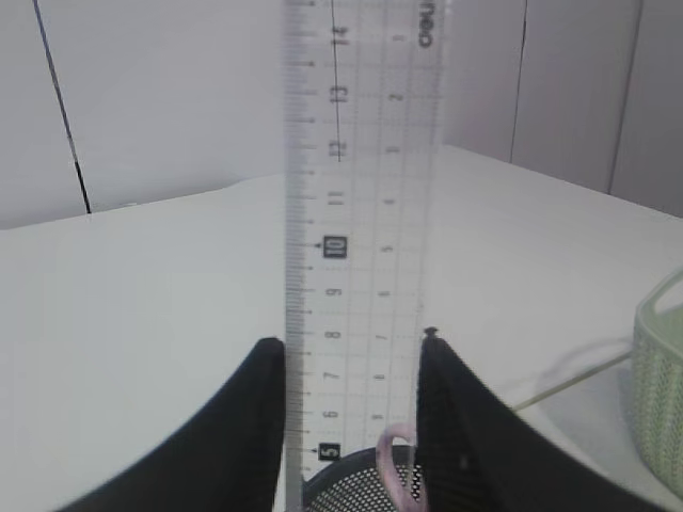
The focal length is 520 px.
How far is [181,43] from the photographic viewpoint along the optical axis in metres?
0.712

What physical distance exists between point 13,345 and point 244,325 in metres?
0.192

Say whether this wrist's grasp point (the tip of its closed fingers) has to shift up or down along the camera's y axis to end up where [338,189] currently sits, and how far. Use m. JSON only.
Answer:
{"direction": "up", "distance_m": 0.042}

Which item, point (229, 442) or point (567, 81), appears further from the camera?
point (567, 81)

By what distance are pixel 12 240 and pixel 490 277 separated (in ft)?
1.852

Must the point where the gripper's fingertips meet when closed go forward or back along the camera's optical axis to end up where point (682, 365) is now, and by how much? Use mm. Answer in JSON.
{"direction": "forward", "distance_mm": 133}

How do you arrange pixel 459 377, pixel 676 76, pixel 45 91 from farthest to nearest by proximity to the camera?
pixel 676 76 > pixel 45 91 > pixel 459 377

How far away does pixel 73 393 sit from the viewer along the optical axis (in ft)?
1.271

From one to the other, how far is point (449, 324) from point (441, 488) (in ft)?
1.190

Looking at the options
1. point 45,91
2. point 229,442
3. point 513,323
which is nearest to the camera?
point 229,442

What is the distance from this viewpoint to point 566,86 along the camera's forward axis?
3.419ft

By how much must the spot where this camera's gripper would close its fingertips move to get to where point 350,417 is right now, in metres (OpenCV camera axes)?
(0.000, 0.011, 0.006)

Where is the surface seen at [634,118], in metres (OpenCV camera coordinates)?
(0.623, -0.255, 1.130)

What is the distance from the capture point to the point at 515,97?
99.4 centimetres

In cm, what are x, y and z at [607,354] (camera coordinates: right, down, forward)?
(20.3, 8.9, 40.4)

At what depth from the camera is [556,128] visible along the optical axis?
1071 millimetres

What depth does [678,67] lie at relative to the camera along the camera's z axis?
1026 millimetres

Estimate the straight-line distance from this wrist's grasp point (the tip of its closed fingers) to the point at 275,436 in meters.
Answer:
0.026

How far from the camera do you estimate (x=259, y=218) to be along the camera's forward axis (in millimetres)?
680

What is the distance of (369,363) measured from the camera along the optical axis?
0.122 metres

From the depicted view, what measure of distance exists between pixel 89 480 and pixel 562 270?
0.441 meters

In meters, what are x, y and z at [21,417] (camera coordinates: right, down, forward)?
(-0.220, 0.123, 0.365)

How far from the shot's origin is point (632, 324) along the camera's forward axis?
1.439ft

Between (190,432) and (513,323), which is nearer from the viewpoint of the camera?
(190,432)

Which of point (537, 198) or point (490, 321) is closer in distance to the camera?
point (490, 321)

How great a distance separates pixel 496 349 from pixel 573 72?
2.684ft

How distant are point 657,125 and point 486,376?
0.947 meters
